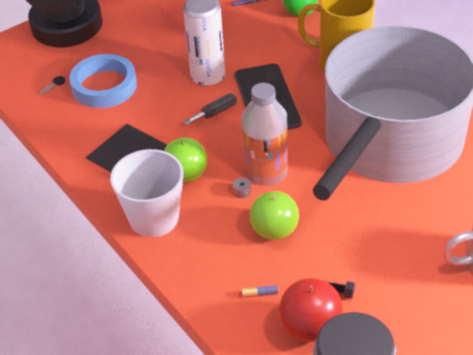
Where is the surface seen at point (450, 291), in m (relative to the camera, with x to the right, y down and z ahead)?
(0.258, 0.137, 1.132)

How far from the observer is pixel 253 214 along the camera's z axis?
1.176 metres

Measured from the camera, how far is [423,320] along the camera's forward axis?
1.104 meters

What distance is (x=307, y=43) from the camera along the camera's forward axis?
56.53 inches

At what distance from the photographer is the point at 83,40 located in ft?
4.930

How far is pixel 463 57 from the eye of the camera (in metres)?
1.273

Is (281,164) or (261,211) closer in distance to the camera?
(261,211)

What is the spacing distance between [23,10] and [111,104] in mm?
1475

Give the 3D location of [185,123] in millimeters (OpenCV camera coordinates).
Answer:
(-73, -77, 1347)

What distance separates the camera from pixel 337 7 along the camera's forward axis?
1410mm

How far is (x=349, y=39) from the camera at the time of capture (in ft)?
4.271

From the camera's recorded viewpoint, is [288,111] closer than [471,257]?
No

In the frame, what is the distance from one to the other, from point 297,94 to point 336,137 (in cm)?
15.3

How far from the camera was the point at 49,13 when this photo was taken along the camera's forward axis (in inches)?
58.57

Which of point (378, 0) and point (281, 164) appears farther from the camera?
point (378, 0)

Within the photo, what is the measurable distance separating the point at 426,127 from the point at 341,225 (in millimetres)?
166

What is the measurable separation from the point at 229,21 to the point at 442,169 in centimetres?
46.5

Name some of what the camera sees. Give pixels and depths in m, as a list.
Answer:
- gear [242, 188]: 1.247 m
- can [205, 41]: 1.356 m
